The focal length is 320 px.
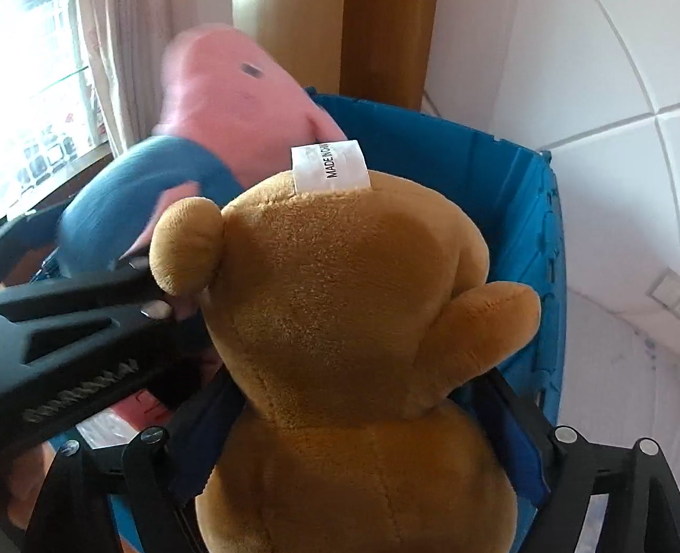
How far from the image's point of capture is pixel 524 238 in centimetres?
31.0

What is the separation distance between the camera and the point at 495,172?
17.11 inches

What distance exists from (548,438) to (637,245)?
2.191ft

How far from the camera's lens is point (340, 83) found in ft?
1.662

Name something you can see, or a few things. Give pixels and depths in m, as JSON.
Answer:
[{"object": "brown bear plush", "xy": [345, 340], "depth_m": 0.082}]

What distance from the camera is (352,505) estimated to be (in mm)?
73

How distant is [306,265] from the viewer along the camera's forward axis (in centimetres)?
8.1

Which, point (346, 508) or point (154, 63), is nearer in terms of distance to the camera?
point (346, 508)

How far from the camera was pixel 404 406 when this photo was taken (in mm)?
86

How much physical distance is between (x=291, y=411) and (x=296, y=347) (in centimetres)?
2.0

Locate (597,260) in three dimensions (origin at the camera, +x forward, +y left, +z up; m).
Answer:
(0.525, -0.539, 0.035)

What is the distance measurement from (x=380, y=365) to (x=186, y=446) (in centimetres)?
5.5

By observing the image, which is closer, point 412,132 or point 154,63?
point 412,132

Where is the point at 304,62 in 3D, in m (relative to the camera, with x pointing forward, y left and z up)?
(0.505, 0.071, 0.394)

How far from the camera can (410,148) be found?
1.575 ft

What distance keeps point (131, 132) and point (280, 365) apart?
3.651 ft

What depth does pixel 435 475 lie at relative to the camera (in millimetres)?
75

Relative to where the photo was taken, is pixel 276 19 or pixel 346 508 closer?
pixel 346 508
